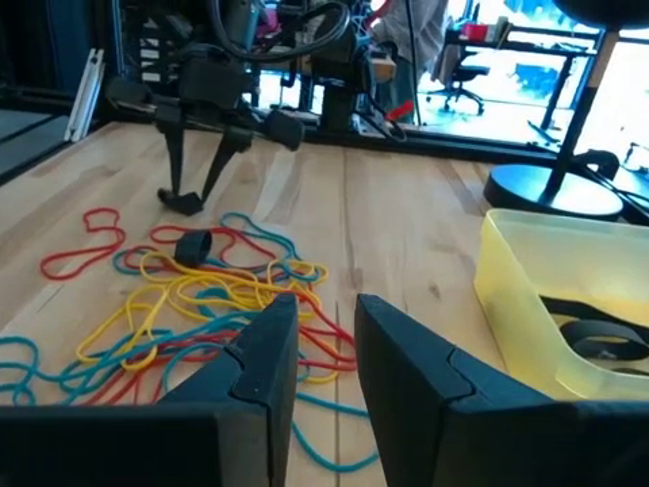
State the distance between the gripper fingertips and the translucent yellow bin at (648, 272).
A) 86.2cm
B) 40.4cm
B
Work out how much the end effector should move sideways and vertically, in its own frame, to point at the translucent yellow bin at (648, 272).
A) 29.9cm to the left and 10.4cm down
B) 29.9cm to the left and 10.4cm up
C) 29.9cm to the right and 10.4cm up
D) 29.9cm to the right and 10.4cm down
D
